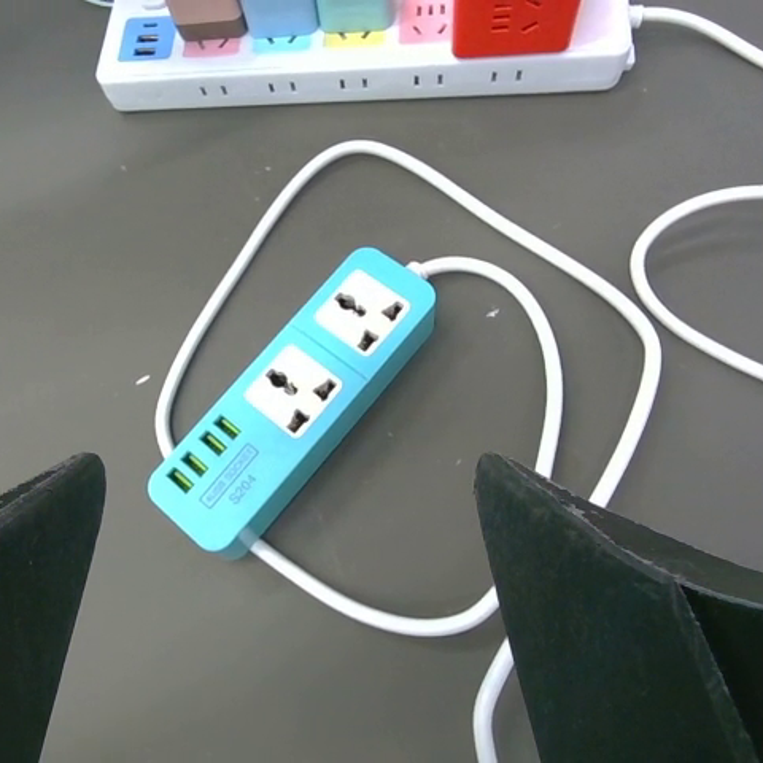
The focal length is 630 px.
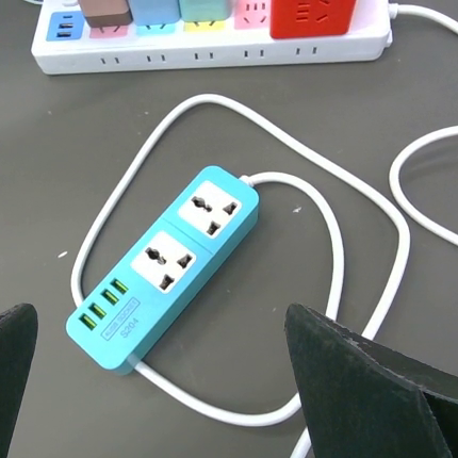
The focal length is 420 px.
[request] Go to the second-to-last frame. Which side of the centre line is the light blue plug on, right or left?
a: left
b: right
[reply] a
